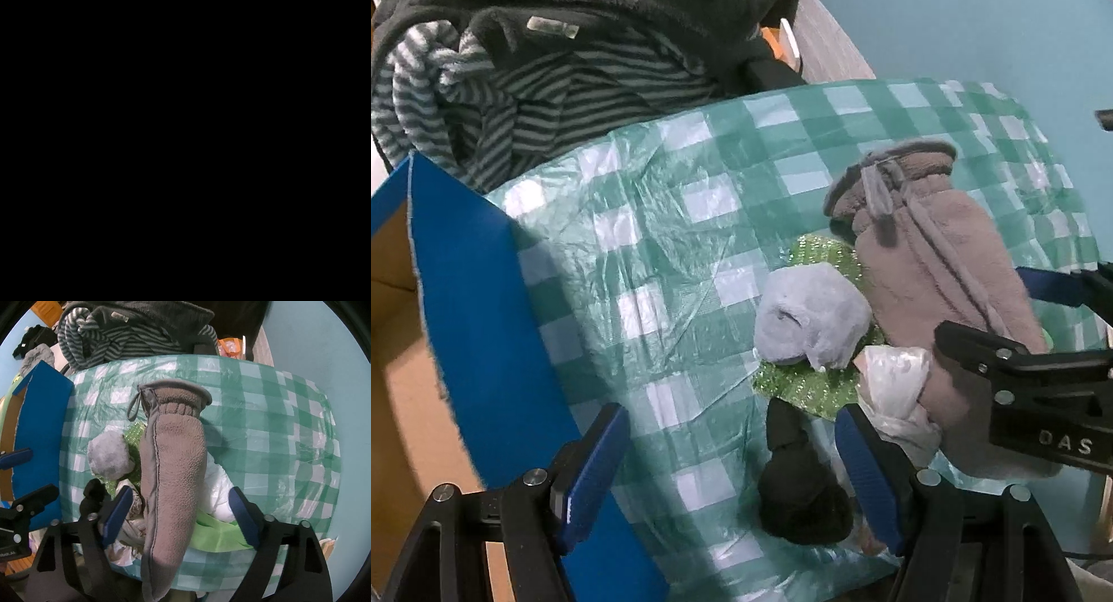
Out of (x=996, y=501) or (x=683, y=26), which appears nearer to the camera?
(x=996, y=501)

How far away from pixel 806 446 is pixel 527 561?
15.7 cm

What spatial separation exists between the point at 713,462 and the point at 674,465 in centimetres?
2.5

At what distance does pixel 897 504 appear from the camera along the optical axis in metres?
0.066

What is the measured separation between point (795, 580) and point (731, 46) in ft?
1.710

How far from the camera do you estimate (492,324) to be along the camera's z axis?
0.491 ft

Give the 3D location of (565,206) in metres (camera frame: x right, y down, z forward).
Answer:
(-0.128, -0.070, 0.223)

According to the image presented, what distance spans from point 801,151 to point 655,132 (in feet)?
0.361

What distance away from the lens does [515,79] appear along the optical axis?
29.2cm

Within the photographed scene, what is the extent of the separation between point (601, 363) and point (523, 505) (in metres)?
0.153

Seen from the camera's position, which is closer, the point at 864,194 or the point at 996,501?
the point at 996,501

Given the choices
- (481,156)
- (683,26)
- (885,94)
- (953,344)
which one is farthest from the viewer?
(481,156)

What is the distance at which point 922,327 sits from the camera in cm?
17.3

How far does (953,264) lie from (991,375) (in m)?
0.065

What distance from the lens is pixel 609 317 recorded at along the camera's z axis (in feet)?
0.696

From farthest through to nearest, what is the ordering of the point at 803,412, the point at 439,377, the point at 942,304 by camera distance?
the point at 803,412 > the point at 942,304 > the point at 439,377

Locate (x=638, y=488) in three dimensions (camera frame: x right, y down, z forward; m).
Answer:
(-0.067, 0.122, 0.195)

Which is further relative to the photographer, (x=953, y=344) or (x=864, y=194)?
(x=864, y=194)

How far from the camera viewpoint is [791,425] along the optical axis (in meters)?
0.177

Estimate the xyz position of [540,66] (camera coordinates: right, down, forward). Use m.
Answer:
(-0.243, -0.294, 0.298)

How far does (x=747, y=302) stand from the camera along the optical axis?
0.715 ft

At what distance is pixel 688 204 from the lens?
8.92 inches

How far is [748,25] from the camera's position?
30.7 cm
